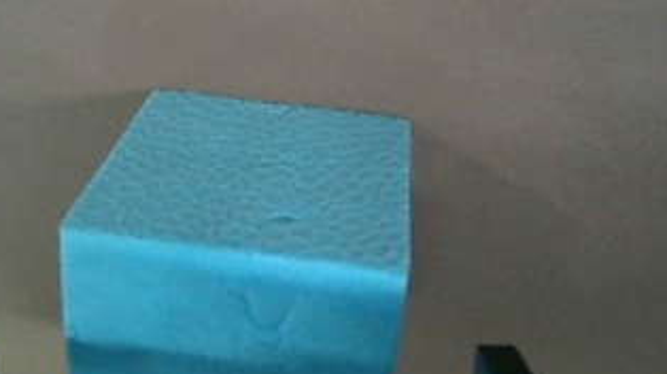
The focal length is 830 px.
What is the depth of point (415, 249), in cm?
19.8
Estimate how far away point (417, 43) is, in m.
0.178
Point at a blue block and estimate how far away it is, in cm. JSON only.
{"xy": [238, 236], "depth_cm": 13.3}
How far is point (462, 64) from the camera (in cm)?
17.8
